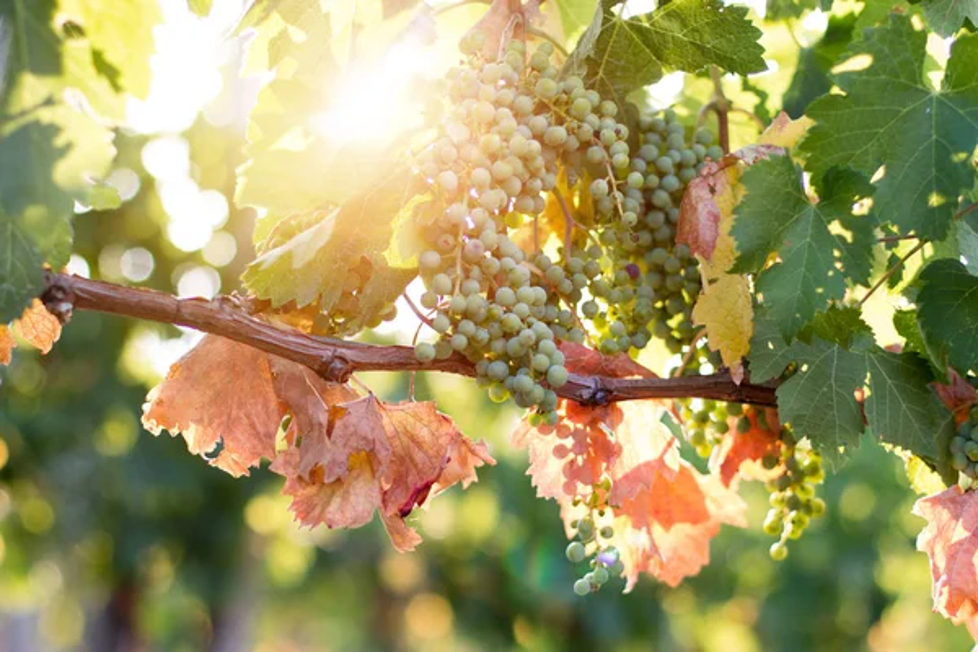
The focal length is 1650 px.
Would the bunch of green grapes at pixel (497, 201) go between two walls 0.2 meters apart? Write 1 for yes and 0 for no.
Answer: 1
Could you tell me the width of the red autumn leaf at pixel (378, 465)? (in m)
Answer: Around 0.129 meters across.
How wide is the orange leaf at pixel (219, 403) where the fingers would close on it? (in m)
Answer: Somewhere near 0.079 meters.
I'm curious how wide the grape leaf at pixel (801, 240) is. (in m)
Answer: The grape leaf at pixel (801, 240): about 0.102 meters.
